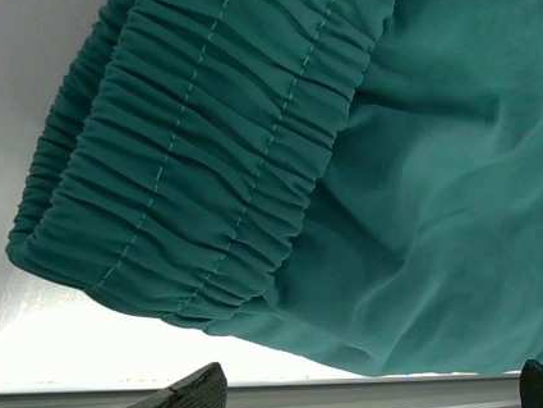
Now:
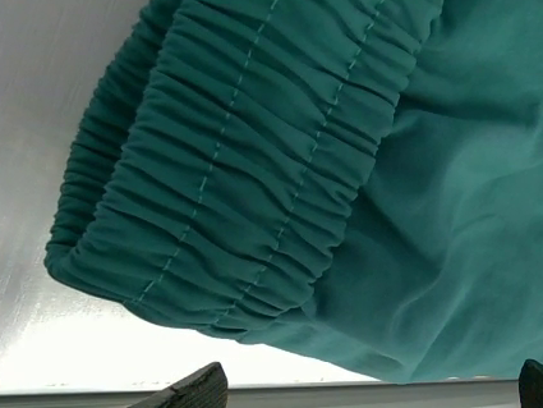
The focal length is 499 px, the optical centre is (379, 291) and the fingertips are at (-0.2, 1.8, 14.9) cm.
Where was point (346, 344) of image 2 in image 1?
[316, 336]
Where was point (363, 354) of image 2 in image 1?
[334, 347]
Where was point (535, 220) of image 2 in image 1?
[508, 216]
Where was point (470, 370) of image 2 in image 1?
[446, 364]
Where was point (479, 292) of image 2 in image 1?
[452, 286]
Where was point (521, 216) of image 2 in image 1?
[493, 212]
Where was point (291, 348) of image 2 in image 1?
[261, 341]
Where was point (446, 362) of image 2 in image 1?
[418, 355]
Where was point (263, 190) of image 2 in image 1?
[219, 180]
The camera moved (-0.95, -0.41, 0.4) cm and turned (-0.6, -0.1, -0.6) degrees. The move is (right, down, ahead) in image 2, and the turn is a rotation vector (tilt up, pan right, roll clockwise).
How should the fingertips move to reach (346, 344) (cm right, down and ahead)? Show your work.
Same point in image 1: (316, 336)
Lens distortion: small
Corrected for the turn = (316, 336) rotated by (0.6, 0.1, 0.6) degrees = (316, 330)
Disparity in x = 316 − 346 = -30 px
Pixels from centre = 316 − 379 = -63 px
Depth = (focal length × move right − pixels from centre × move ahead) ÷ disparity = (499 × (-0.95) − (-63) × 0.4) ÷ (-30) = (-474.05 − (-25.2)) ÷ (-30) = -448.85 ÷ (-30) = 15.0 cm
Right of the camera = (x − centre x) × depth ÷ focal length = (346 − 379) × 15.0 ÷ 499 = -1.0 cm
Down from the camera = (y − centre y) × depth ÷ focal length = (344 − 291) × 15.0 ÷ 499 = 1.6 cm
From the fingertips = (right, down, depth) − fingertips = (-1.0, 1.6, 15.0) − (-0.2, 1.8, 14.9) = (-0.8, -0.2, 0.1) cm
Would closing now pinch that exact spot? yes
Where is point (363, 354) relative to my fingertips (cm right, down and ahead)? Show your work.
Same point in image 1: (334, 347)
Lens distortion: small
Corrected for the turn = (334, 347) rotated by (0.6, 0.1, 0.6) degrees = (334, 341)
Disparity in x = 334 − 363 = -29 px
Pixels from centre = 334 − 379 = -45 px
Depth = (focal length × move right − pixels from centre × move ahead) ÷ disparity = (499 × (-0.95) − (-45) × 0.4) ÷ (-29) = (-474.05 − (-18)) ÷ (-29) = -456.05 ÷ (-29) = 15.7 cm
Right of the camera = (x − centre x) × depth ÷ focal length = (363 − 379) × 15.7 ÷ 499 = -0.5 cm
Down from the camera = (y − centre y) × depth ÷ focal length = (354 − 291) × 15.7 ÷ 499 = 2.0 cm
From the fingertips = (right, down, depth) − fingertips = (-0.5, 2.0, 15.7) − (-0.2, 1.8, 14.9) = (-0.3, 0.2, 0.8) cm
Would closing now pinch that exact spot? yes
